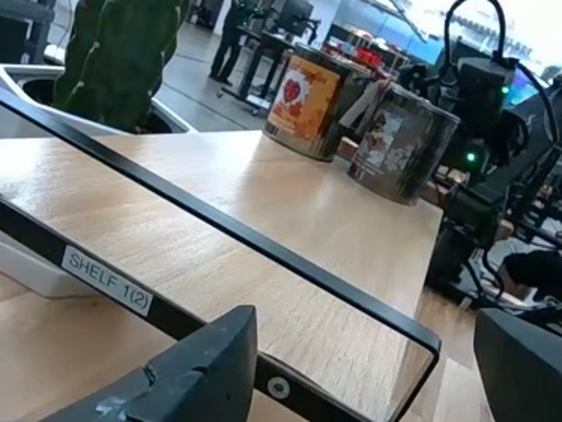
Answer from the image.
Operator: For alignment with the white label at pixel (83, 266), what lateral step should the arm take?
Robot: Left by 93 mm.
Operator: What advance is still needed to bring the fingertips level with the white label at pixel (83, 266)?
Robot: 57 mm.
